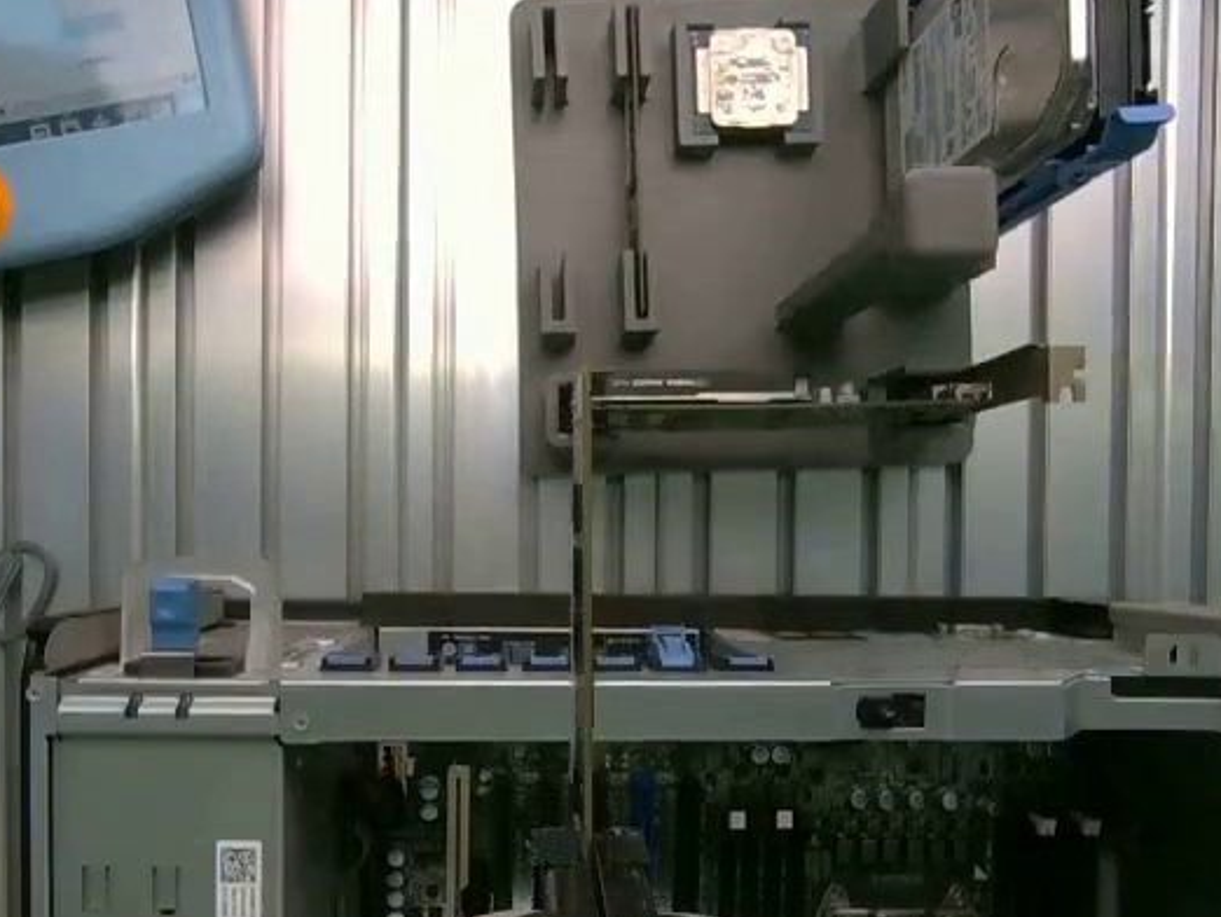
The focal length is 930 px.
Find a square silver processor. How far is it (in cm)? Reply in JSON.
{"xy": [756, 85], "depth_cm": 40.3}
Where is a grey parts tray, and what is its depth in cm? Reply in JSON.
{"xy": [688, 246], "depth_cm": 41.6}
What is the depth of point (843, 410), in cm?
35.3
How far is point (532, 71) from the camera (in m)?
0.412
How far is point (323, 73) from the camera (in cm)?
42.0
